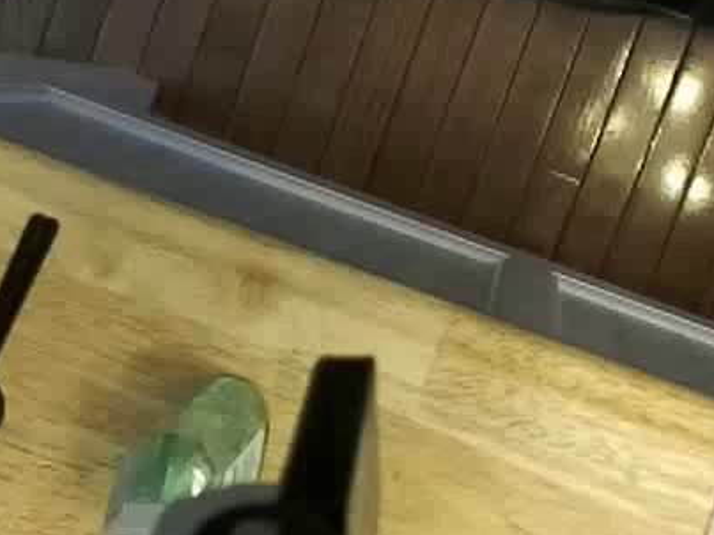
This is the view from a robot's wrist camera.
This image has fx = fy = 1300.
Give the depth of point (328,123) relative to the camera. Approx. 1.50m
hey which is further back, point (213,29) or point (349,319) Point (213,29)
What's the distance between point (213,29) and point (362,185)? Approx. 0.24m
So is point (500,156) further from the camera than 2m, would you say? Nope
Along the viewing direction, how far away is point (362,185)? Approx. 1.51m
